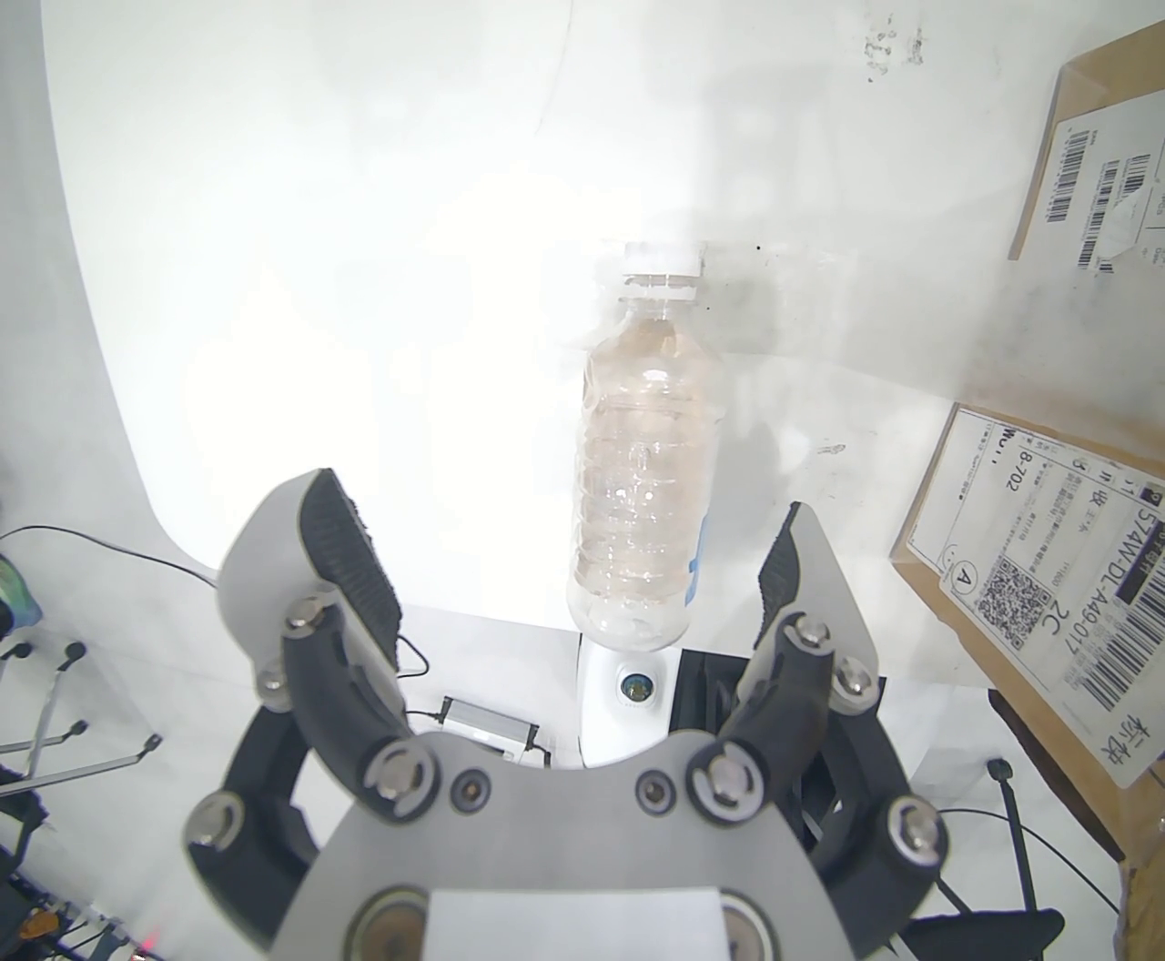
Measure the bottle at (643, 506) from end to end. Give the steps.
True size ≈ 17.4 cm
Edge pixels: (629, 649), (669, 244)
Size in the image = sqrt((669 - 629)^2 + (649 - 244)^2) = 407 px
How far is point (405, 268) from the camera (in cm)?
20.9
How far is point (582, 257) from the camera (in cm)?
19.7
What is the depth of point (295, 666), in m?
0.073
